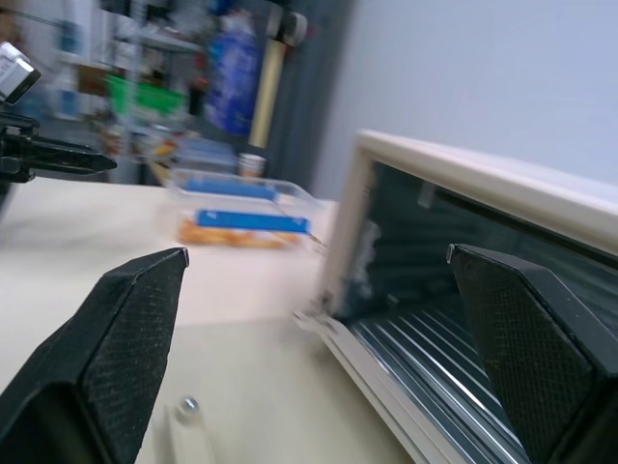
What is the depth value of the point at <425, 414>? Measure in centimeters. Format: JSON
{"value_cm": 23.3}
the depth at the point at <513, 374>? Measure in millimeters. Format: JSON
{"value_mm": 73}
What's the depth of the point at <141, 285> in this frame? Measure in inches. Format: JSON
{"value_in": 2.9}
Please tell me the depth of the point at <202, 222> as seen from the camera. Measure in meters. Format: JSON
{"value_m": 0.464}
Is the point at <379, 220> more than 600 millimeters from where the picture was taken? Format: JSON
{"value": false}
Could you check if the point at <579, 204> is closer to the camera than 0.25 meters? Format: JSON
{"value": true}
